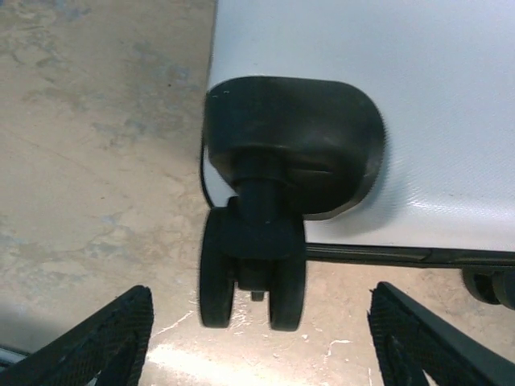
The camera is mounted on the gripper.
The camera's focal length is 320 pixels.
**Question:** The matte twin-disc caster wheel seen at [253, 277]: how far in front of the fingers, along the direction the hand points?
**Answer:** 30 mm

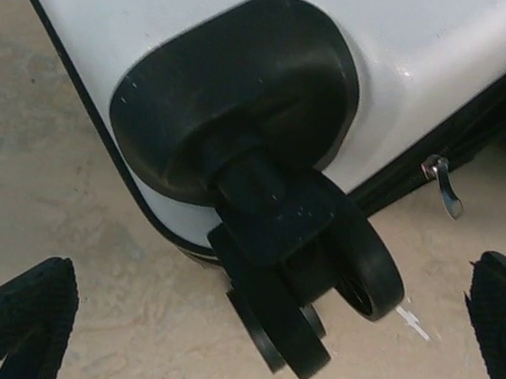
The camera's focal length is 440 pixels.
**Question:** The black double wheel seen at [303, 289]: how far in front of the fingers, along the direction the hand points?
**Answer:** 27 mm

